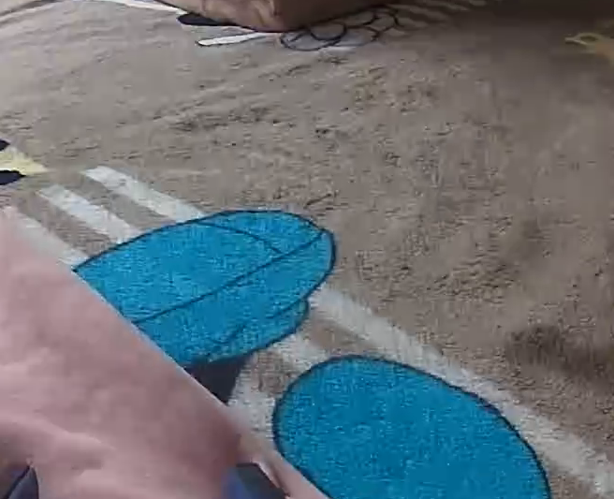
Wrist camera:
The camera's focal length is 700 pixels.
1. What is the depth value of the surface at (259, 290)?
227 mm, roughly.
2. For the surface at (537, 111) and the surface at (348, 423), which is farther from the camera?
The surface at (537, 111) lies farther out.
3. For this image, determine the depth of the surface at (460, 269).
Close to 234 mm.
4. What's the depth to the surface at (422, 471)?
The camera is 170 mm from the surface at (422, 471).
5. Report the point-to-point distance between the surface at (87, 369) and the surface at (259, 290).
Just about 73 mm.
